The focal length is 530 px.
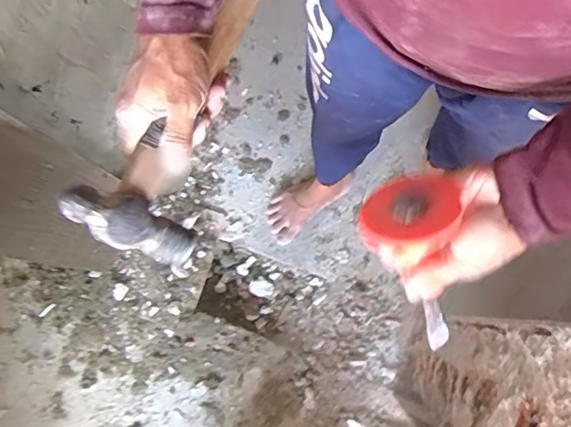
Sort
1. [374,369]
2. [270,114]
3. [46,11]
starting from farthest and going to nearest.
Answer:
[270,114] → [374,369] → [46,11]

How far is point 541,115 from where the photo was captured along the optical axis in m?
0.52

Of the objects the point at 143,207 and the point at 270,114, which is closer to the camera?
the point at 143,207

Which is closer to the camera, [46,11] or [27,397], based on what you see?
[46,11]

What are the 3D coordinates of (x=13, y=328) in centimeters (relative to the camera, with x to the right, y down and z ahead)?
(-62.0, 26.2, 120.0)

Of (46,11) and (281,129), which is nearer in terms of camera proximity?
(46,11)

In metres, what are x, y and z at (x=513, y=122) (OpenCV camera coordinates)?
(0.238, -0.095, 0.548)

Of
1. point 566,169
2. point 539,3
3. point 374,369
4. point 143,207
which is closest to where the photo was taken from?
point 539,3

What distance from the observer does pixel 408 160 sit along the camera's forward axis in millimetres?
1229

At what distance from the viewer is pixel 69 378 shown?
3.848ft

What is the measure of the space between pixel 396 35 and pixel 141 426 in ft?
3.41

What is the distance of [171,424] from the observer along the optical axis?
114.6 cm

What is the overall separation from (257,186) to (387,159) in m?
0.31

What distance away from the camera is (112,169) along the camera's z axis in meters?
1.07

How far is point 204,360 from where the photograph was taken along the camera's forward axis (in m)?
1.17

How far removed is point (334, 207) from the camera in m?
1.23

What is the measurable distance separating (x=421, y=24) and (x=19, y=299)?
1.15 meters

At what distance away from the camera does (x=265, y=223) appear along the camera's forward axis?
1232 mm

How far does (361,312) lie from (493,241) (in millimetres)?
823

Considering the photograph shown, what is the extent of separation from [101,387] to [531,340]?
3.202 feet

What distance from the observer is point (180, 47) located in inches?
15.00

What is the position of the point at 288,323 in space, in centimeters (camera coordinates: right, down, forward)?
(0.7, 25.0, 119.3)

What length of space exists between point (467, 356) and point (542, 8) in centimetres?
48.9
